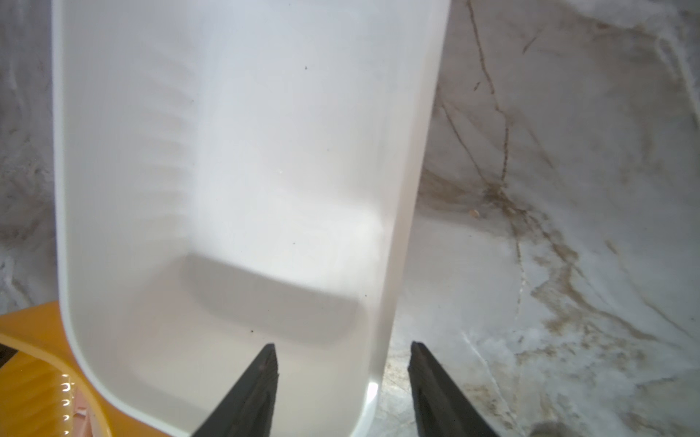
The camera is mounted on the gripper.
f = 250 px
range to point 318,261 (millimetres) = 164
point 510,333 depth value (millimetres) = 142
lens-to-point 460,367 distance (millimetres) = 151
measured depth of point 468,307 (millimetres) = 146
camera range gap point 199,63 over point 510,336 (millimetres) = 23
